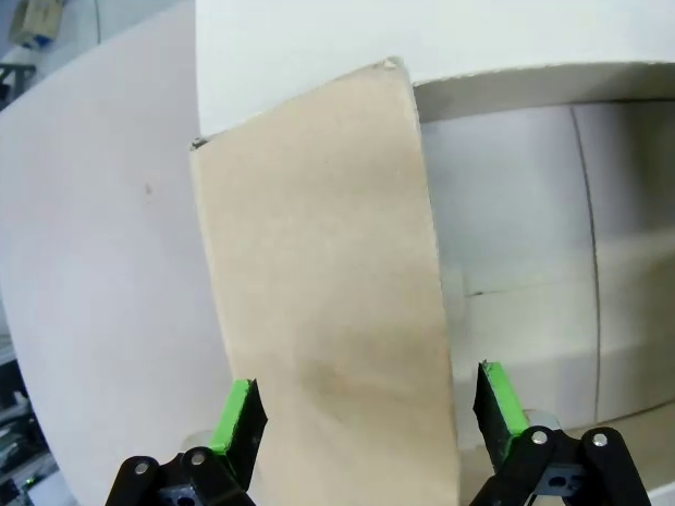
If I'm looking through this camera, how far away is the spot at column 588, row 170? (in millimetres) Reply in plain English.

The spot at column 588, row 170 appears at a camera distance of 237 mm.

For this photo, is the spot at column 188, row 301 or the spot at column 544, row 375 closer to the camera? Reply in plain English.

Of the spot at column 188, row 301 and the spot at column 544, row 375, the one in front from the camera's view is the spot at column 544, row 375.

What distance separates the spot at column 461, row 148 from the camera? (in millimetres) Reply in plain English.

The camera is separated from the spot at column 461, row 148 by 257 mm.

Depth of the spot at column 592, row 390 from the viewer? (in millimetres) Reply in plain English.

The image puts the spot at column 592, row 390 at a depth of 251 mm.

